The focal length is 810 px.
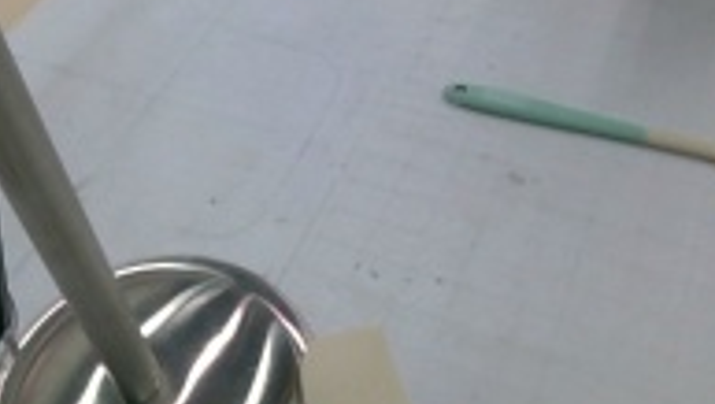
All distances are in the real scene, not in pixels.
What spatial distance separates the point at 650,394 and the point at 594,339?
31mm

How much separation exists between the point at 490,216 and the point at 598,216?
0.051 metres

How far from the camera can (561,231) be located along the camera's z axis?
39.6cm

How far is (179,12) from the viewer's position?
51.3 cm

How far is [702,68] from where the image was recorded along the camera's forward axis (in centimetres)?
45.9

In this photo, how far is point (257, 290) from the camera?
380 mm

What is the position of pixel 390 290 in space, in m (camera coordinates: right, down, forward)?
(0.015, 0.040, 0.380)

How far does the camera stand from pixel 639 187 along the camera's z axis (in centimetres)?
41.1

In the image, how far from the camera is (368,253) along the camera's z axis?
394 millimetres

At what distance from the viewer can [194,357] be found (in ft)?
1.164

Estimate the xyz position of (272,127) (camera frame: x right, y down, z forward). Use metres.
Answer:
(-0.048, -0.042, 0.446)

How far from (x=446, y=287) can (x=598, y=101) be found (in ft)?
0.480

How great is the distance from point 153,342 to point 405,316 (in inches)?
4.46

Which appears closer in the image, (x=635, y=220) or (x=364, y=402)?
(x=364, y=402)

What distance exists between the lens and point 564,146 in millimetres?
429

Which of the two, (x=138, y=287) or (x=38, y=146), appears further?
(x=138, y=287)

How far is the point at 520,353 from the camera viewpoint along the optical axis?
14.14 inches

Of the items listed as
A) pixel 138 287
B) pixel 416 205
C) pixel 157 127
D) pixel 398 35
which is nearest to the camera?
pixel 138 287

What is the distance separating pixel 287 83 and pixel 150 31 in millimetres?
106

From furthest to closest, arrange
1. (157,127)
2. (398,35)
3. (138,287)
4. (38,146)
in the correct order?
(398,35) > (157,127) > (138,287) > (38,146)

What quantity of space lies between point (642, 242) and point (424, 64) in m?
0.159

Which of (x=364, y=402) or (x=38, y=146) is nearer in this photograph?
(x=38, y=146)

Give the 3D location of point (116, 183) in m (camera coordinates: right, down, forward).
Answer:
(-0.130, -0.010, 0.426)
